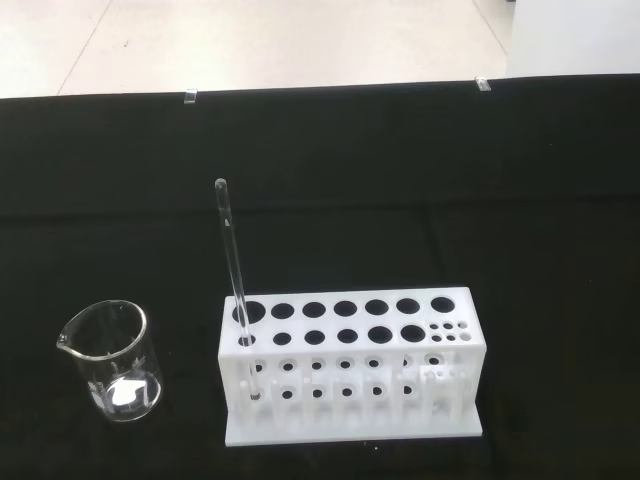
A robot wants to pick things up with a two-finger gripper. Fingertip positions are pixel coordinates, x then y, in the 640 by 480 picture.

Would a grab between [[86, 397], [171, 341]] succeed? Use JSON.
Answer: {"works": true}

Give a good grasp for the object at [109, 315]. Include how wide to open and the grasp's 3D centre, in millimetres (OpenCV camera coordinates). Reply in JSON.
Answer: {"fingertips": [[56, 370], [159, 329]], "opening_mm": 90, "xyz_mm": [-190, 97, 546]}

